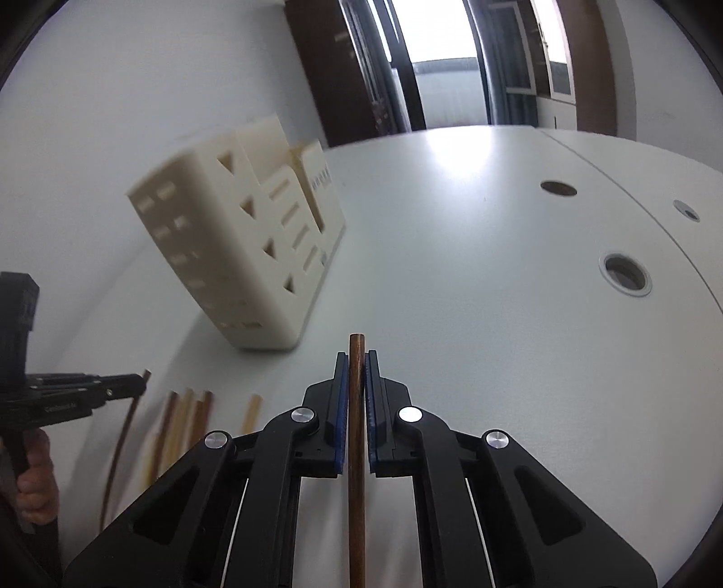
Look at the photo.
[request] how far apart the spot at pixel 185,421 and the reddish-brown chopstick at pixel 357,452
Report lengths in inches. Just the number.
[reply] 6.7
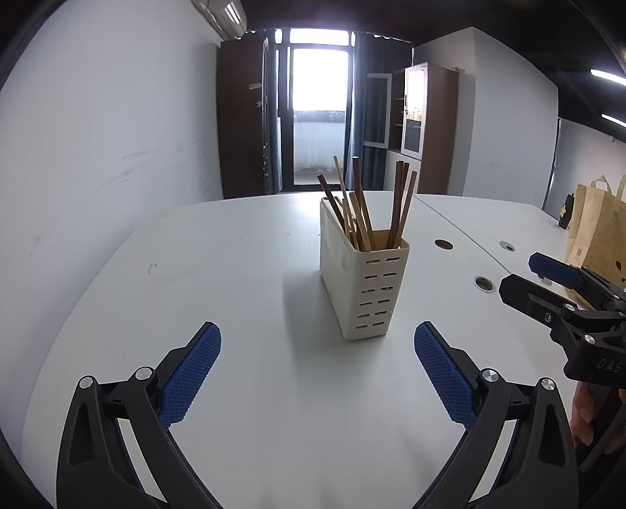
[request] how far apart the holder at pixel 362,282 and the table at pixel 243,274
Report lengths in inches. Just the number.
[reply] 12.0
